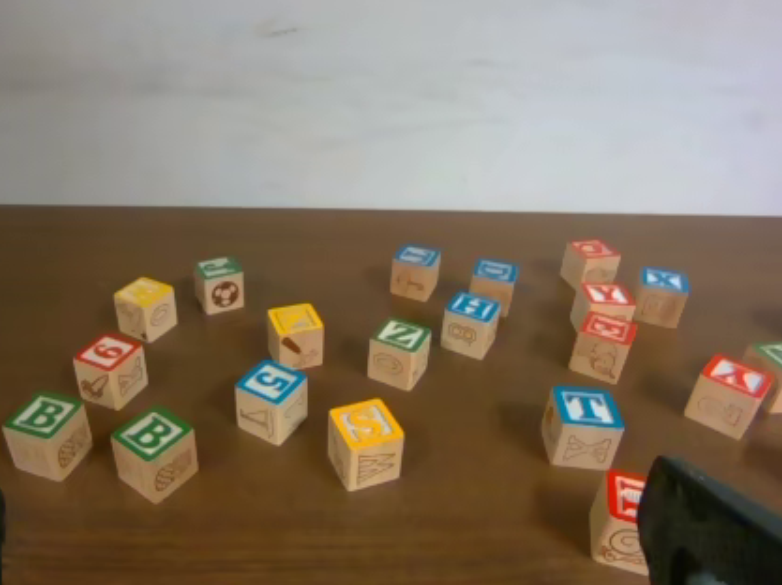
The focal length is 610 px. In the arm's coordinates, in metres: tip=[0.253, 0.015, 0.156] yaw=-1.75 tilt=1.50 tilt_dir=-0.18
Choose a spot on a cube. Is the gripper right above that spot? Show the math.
Cube: pixel (154, 445)
Spot straight below the gripper: below the picture
Gap right in the picture ≈ -0.070 m
Gap up in the picture ≈ 0.154 m
Picture right, in the arm's axes = (cos(yaw), sin(yaw)) = (cos(-1.75), sin(-1.75)) = (-0.178, -0.984)
Picture up, in the arm's axes = (-sin(yaw), cos(yaw)) = (0.984, -0.178)
Move = gap right × picture right + gap up × picture up = -0.070 × (-0.178, -0.984) + 0.154 × (0.984, -0.178) = (0.164, 0.041) m
Target = tip + move = (0.253, 0.015) + (0.164, 0.041) = (0.417, 0.056) m
Distance to move = √(0.164² + 0.041²) = 0.169 m
Lined up (within 0.02 m)? 0.169 ≥ 0.02, so no
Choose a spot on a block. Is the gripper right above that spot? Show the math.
Block: pixel (366, 437)
Spot straight below the gripper: below the picture
Gap right in the picture ≈ 0.034 m
Gap up in the picture ≈ 0.160 m
Picture right, in the arm's axes = (cos(yaw), sin(yaw)) = (cos(-1.75), sin(-1.75)) = (-0.178, -0.984)
Picture up, in the arm's axes = (-sin(yaw), cos(yaw)) = (0.984, -0.178)
Move = gap right × picture right + gap up × picture up = 0.034 × (-0.178, -0.984) + 0.160 × (0.984, -0.178) = (0.151, -0.062) m
Target = tip + move = (0.253, 0.015) + (0.151, -0.062) = (0.404, -0.047) m
Distance to move = √(0.151² + (-0.062)²) = 0.163 m
Lined up (within 0.02 m)? 0.163 ≥ 0.02, so no
